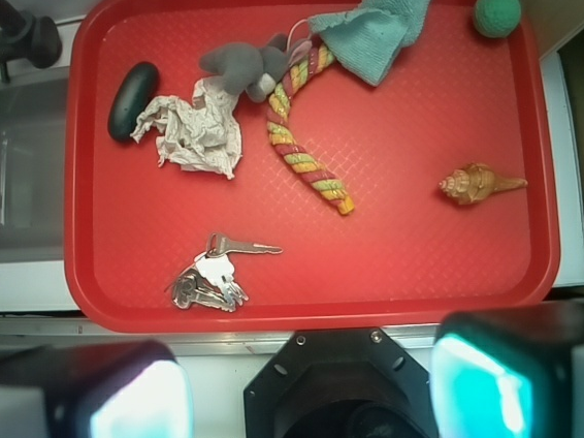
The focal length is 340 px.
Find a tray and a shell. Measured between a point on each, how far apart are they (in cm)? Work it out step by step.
Tray: at (310, 315), depth ≈ 28.2 cm
Shell: at (476, 185), depth ≈ 27.3 cm
Gap across the image ≈ 17.2 cm
Depth gap = 28.2 − 27.3 = 0.9 cm
Distance = √(gap across the image² + depth gap²) = √(17.2² + 0.9²) = 17.2 cm
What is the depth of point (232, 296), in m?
0.289
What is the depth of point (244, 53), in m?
0.258
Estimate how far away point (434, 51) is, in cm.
30.8
